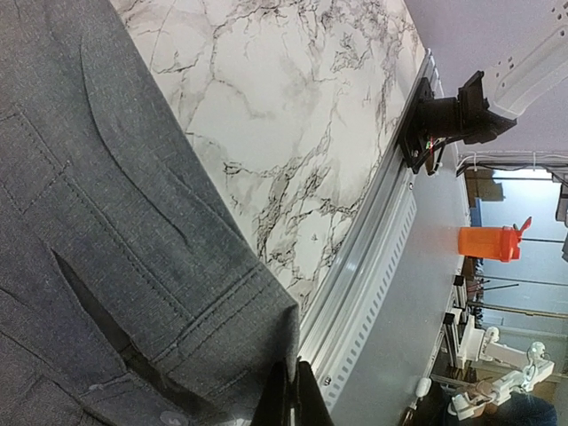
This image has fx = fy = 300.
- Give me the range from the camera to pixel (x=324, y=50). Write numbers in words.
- Ten inches.
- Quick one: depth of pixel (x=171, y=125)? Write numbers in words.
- Six inches.
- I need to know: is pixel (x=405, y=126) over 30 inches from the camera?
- No.
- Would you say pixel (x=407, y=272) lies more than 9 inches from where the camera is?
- Yes.
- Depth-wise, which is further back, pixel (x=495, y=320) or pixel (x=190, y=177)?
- Pixel (x=495, y=320).
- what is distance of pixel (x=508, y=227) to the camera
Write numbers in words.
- Twenty-four inches.
